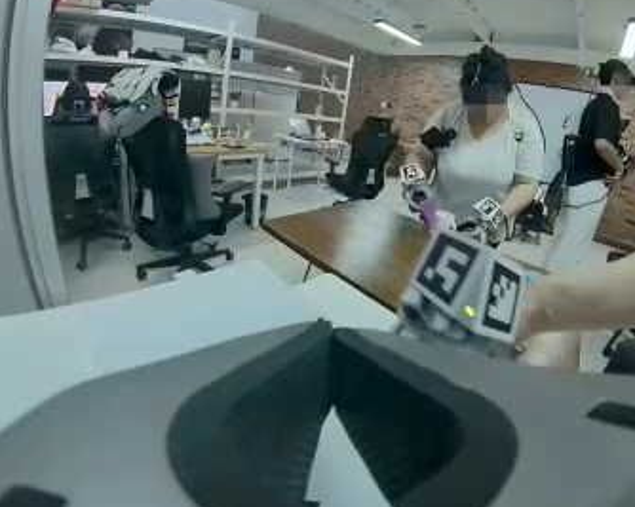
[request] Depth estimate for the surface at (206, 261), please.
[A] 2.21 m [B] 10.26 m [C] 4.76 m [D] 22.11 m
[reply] A
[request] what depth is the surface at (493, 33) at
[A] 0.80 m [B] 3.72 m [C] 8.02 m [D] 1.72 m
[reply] B
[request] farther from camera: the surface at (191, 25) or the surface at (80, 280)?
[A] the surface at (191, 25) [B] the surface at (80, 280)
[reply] A
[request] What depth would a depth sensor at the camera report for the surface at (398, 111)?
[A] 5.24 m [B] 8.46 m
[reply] A
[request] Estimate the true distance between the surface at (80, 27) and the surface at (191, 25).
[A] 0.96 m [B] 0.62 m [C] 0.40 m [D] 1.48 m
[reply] D
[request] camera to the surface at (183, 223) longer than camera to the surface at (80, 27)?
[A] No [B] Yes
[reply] A
